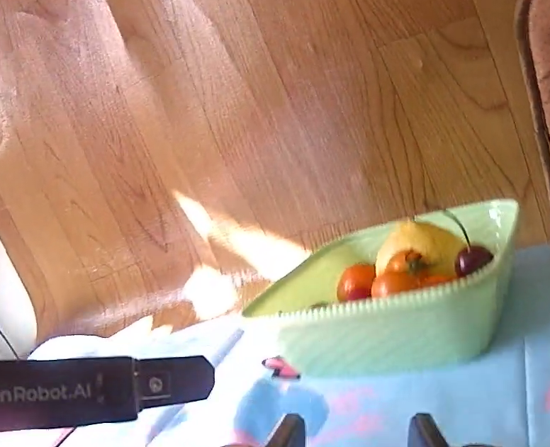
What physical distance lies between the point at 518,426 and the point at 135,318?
0.512 m

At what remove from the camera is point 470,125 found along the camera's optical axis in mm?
430

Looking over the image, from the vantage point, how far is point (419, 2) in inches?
15.51

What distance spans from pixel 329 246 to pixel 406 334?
18.1 cm

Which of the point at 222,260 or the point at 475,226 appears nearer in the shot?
the point at 475,226

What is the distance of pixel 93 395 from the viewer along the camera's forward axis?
14.3 cm

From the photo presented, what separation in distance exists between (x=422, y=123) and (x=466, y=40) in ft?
0.277

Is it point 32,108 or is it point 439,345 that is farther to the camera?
point 32,108

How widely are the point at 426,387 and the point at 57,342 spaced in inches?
20.99

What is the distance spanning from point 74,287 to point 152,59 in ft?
1.071

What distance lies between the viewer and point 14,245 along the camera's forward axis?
693 millimetres

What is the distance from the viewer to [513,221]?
318 millimetres

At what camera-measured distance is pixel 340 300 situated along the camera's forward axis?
38.0 centimetres

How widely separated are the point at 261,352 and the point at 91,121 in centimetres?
33.9

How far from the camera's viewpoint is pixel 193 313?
567mm

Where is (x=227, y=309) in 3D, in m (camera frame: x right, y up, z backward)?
(-0.052, -0.090, -0.556)

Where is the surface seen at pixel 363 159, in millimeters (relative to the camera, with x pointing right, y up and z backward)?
(79, 59, -476)

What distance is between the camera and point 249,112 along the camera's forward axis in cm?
48.6

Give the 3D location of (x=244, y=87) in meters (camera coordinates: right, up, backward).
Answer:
(-0.030, 0.126, -0.478)

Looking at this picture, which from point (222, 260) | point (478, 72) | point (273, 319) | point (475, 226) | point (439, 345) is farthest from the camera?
point (222, 260)

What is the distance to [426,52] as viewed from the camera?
1.358 feet

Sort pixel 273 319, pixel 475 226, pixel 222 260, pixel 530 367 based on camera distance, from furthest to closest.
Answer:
1. pixel 222 260
2. pixel 475 226
3. pixel 273 319
4. pixel 530 367
